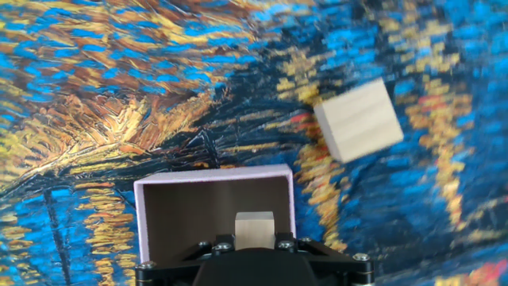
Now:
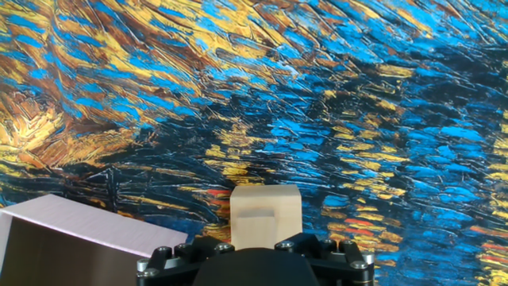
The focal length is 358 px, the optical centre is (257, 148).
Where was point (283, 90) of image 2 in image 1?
[324, 6]
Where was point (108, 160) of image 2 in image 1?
[199, 124]
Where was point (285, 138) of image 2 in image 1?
[342, 48]
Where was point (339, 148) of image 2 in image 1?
[390, 40]
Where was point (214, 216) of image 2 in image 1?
[305, 138]
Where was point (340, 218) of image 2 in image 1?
[413, 101]
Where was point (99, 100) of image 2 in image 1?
[174, 74]
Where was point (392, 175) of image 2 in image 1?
[443, 46]
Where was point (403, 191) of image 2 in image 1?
[457, 57]
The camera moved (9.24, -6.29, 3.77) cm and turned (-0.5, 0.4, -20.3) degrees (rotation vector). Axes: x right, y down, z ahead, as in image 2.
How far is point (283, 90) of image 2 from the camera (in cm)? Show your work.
In image 1: (324, 6)
Lens distortion: small
Without the rotation = (324, 6) rotated by (0.5, -0.4, 20.3) degrees = (367, 34)
Parallax in x = 367 − 283 = 84 px
Pixels from centre = 367 − 257 = 110 px
Depth = (focal length × move right − pixels from centre × move ahead) ÷ parallax = (358 × 9.24 − 110 × 3.77) ÷ 84 = (3307.92 − 414.7) ÷ 84 = 2893.22 ÷ 84 = 34.4 cm
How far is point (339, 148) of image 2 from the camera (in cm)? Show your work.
In image 1: (390, 40)
Lens distortion: small
Without the rotation = (390, 40) rotated by (0.5, -0.4, 20.3) degrees = (417, 89)
Parallax in x = 417 − 339 = 78 px
Pixels from centre = 417 − 257 = 160 px
Depth = (focal length × move right − pixels from centre × move ahead) ÷ parallax = (358 × 9.24 − 160 × 3.77) ÷ 78 = (3307.92 − 603.2) ÷ 78 = 2704.72 ÷ 78 = 34.7 cm
